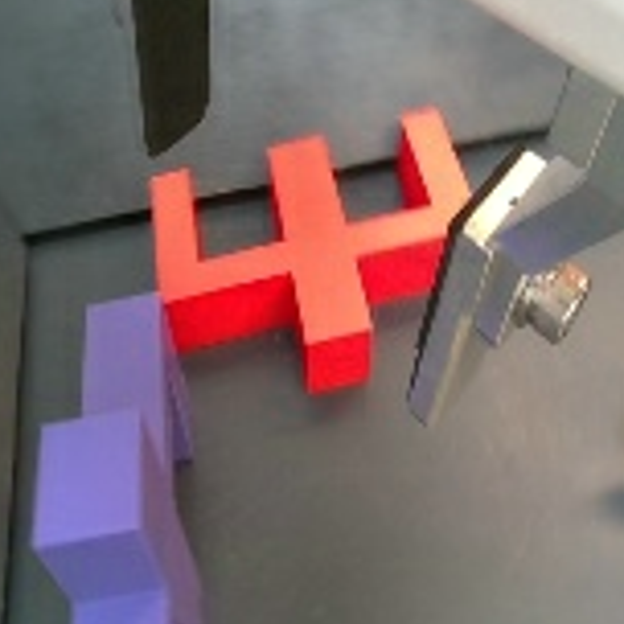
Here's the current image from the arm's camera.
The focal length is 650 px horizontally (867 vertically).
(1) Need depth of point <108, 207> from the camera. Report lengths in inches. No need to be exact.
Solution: 14 in
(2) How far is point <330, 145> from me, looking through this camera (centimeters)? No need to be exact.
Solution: 37 cm
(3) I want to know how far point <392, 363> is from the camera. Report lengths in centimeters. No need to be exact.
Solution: 32 cm
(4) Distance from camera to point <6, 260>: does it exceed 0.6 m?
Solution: No
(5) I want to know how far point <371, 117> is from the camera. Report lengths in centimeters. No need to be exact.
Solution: 37 cm
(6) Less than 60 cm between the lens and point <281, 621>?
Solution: Yes
